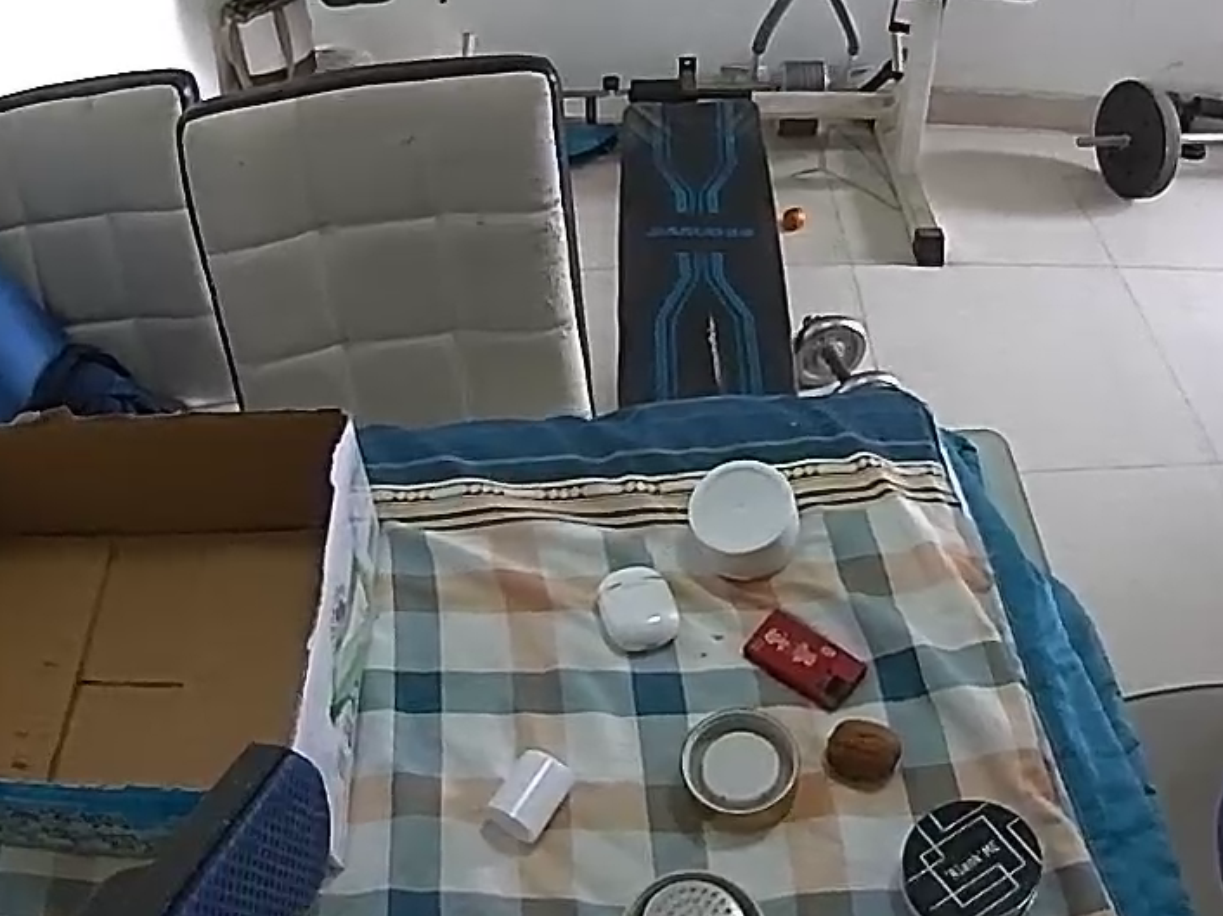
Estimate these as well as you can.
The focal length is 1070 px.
Rotate the picture so its right edge becomes the top. Is the white bottle seen at column 527, row 797 now above or below the white round jar?
below

Two claims: the walnut is to the left of the white bottle seen at column 527, row 797, or the walnut is to the right of the white bottle seen at column 527, row 797, from the camera's view. Which direction appears in the true claim: right or left?
right

In standard image coordinates, where y grows downward, which of the white bottle seen at column 527, row 797 or the red packet seen at column 804, row 658 has the smaller y value?
the red packet

If the image is read out row by row starting from the top, is the walnut reached before the white round jar?
no

